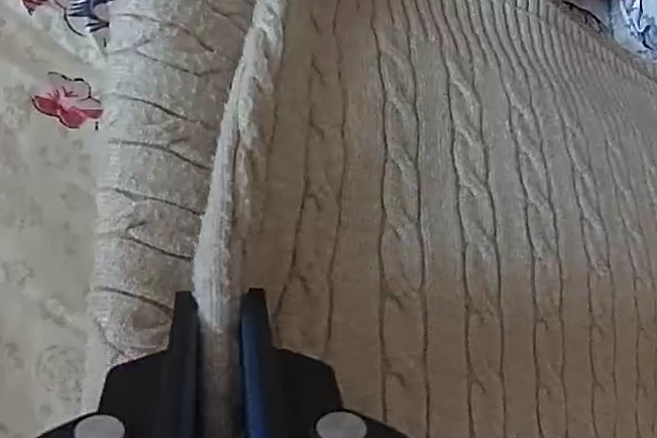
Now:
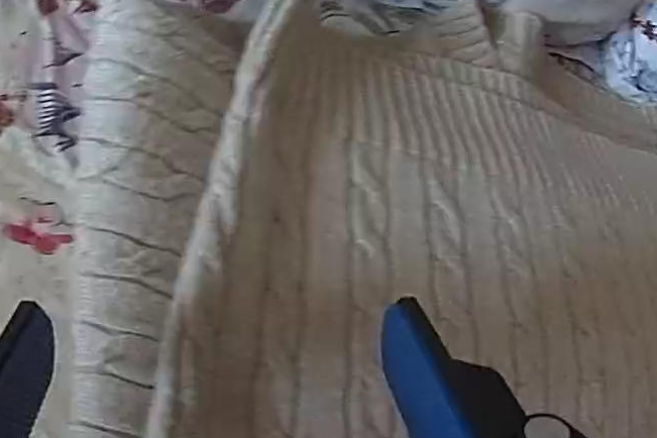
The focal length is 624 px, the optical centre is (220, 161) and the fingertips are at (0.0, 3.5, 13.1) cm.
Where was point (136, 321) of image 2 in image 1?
[162, 187]
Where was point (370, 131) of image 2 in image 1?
[394, 31]
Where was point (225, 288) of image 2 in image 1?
[253, 157]
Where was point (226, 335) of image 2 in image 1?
[259, 199]
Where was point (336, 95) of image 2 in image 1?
out of view
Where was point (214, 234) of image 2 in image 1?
[248, 101]
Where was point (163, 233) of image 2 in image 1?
[193, 105]
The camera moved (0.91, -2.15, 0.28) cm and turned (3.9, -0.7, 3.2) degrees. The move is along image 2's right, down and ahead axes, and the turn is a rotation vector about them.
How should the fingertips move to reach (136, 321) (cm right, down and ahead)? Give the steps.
In image 1: (162, 187)
Lens distortion: small
Without the rotation = (162, 187) rotated by (-3.9, 0.7, -3.2) degrees = (172, 233)
Shift in y = 233 − 321 = -88 px
Pixels from centre = 233 − 161 = 72 px
Depth = (focal length × move down − pixels from centre × move ahead) ÷ shift = (624 × (-2.15) − 72 × 0.28) ÷ (-88) = (-1341.6 − 20.16) ÷ (-88) = -1361.76 ÷ (-88) = 15.5 cm
Right of the camera = (x − centre x) × depth ÷ focal length = (136 − 220) × 15.5 ÷ 624 = -2.1 cm
Down from the camera = (y − centre y) × depth ÷ focal length = (321 − 161) × 15.5 ÷ 624 = 4.0 cm
From the fingertips = (right, down, depth) − fingertips = (-2.1, 4.0, 15.5) − (0.0, 3.5, 13.1) = (-2.1, 0.5, 2.4) cm
Is that point where the fingertips would close? no
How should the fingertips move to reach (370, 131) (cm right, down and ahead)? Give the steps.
In image 1: (394, 31)
Lens distortion: too large to triangulate
Depth by eye ≈ 20.1 cm
Right of the camera ≈ 5.0 cm
Down from the camera ≈ -1.0 cm
From the fingertips = (right, down, depth) − fingertips = (5.0, -1.0, 20.1) − (0.0, 3.5, 13.1) = (5.0, -4.5, 7.0) cm
Is that point where the fingertips would close? no
